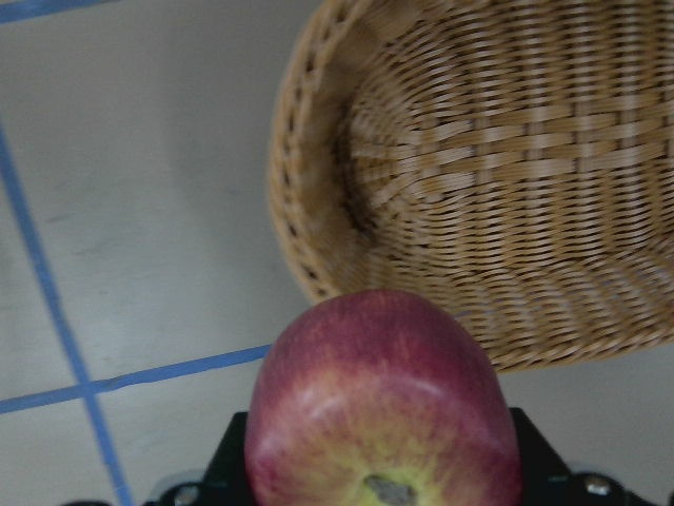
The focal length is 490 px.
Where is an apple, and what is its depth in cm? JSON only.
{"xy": [380, 410], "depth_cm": 11.7}
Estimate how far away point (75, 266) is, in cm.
29.3
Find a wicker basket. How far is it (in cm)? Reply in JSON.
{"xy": [474, 152], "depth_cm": 29.5}
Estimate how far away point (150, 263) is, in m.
0.30
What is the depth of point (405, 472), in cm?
11.9
